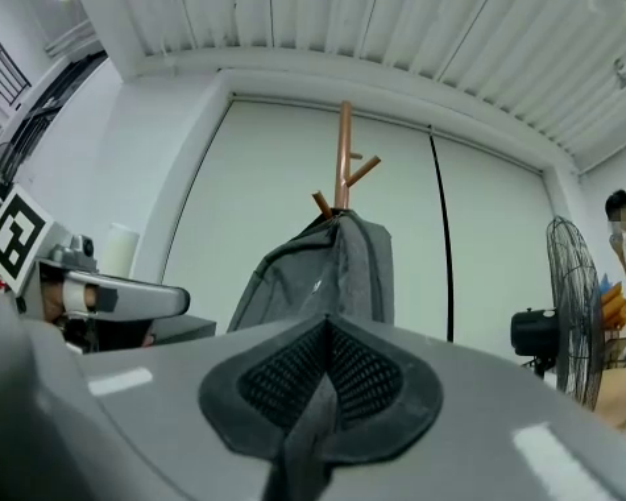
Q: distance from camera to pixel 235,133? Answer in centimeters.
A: Somewhere near 127.1 cm.
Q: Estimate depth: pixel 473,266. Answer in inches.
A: Maybe 44.0 in.
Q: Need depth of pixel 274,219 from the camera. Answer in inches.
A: 44.7 in or so.
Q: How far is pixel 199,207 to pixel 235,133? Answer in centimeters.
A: Straight line: 62.0 cm.
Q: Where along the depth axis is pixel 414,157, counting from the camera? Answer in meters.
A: 1.292 m or so.
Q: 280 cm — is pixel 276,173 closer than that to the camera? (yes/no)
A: Yes.
